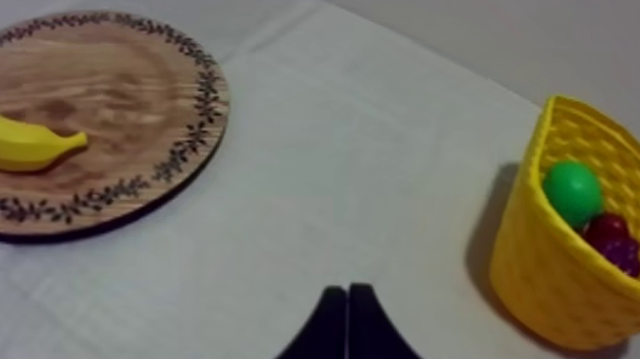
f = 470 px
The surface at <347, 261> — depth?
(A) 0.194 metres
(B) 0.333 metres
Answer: (B) 0.333 metres
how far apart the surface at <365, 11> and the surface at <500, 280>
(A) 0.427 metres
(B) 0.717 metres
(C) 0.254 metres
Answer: (A) 0.427 metres
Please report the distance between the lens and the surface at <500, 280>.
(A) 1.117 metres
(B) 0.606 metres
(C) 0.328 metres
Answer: (C) 0.328 metres
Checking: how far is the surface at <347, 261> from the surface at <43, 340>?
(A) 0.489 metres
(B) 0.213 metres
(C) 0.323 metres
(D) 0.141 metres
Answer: (B) 0.213 metres
